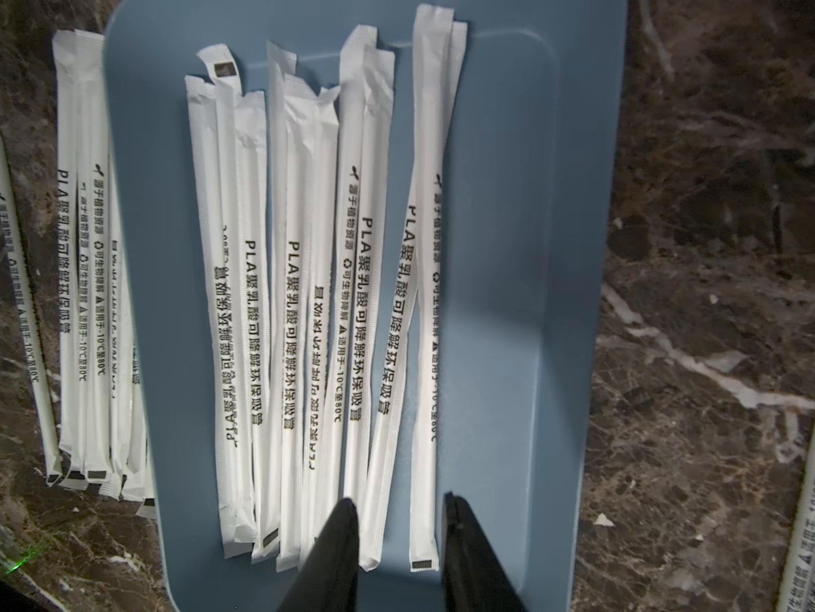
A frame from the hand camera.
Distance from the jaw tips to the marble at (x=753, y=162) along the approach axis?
Roughly 0.075 meters ahead of the tips.
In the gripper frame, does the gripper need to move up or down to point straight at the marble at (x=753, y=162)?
It's up in the gripper's frame.
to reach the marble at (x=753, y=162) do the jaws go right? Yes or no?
yes
